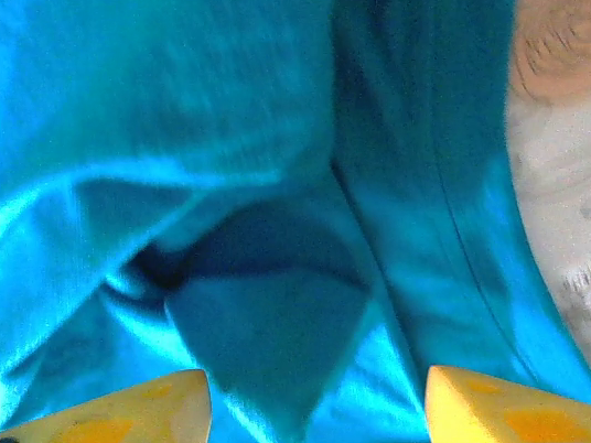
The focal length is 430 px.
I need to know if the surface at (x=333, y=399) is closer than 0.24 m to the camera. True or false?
True
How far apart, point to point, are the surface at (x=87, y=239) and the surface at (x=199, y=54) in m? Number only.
0.042
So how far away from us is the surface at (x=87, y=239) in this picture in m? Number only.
0.085
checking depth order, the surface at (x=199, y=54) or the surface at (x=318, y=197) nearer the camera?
surface at (x=199, y=54)
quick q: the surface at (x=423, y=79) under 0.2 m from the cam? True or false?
True
